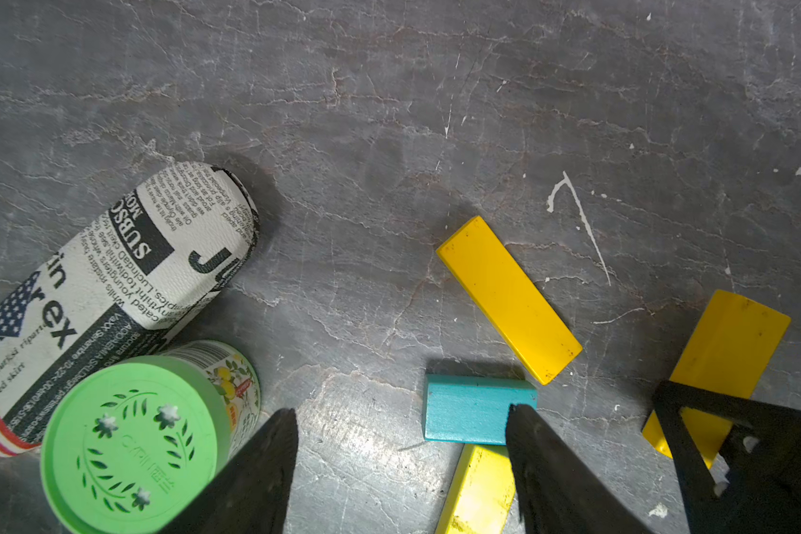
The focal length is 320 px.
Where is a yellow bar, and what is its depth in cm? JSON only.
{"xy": [475, 256], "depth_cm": 17.8}
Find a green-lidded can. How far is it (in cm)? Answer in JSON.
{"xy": [145, 430], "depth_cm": 12.9}
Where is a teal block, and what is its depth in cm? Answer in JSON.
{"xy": [466, 412], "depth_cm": 17.3}
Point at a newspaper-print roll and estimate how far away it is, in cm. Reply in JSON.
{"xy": [117, 291], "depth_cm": 14.2}
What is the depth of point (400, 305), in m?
0.188
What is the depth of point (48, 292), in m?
0.143
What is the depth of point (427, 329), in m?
0.188
